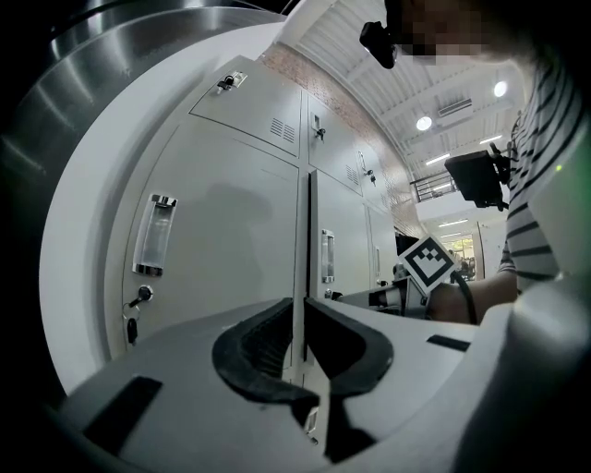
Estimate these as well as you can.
distance from camera to the surface at (208, 304) in millimeters? Leave out the unit.
158
distance from camera to the surface at (343, 148) in millimeters? Leave out the unit.
469
distance from camera to the surface at (280, 289) in millimeters? Leave out the unit.
226
distance from camera to the surface at (179, 197) in millimeters? Leave out the unit.
159
distance from camera to the surface at (312, 275) in millimeters? Leave out the unit.
272
distance from camera to the surface at (342, 113) in millimeters? Leave out the unit.
1695
Depth to the surface at (201, 238), please. Answer in millimeters. Leave out the unit.
171
